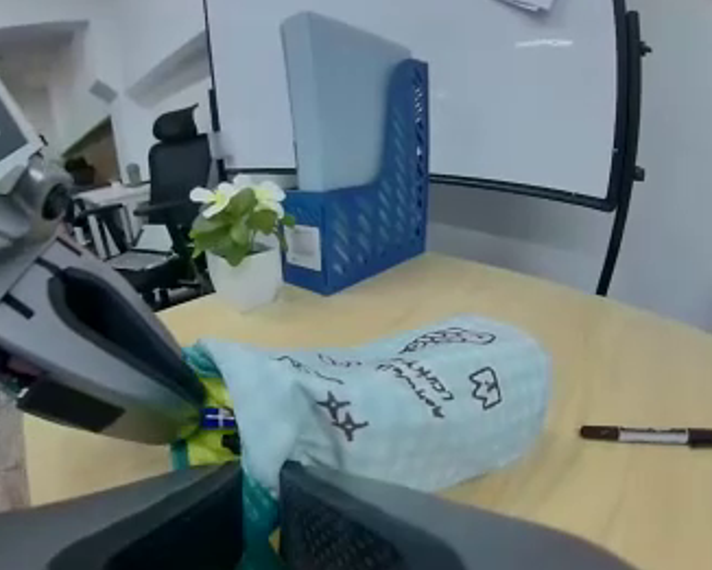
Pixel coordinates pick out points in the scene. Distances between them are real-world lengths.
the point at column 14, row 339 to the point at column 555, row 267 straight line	103.5 cm.
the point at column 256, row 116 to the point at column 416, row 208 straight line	70.7 cm.
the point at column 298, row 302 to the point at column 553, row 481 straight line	30.0 cm.
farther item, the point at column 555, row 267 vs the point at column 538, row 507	The point at column 555, row 267.
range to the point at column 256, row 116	95.4 cm.
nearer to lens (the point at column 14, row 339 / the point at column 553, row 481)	The point at column 14, row 339.
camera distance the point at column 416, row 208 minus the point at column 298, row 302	15.3 cm.
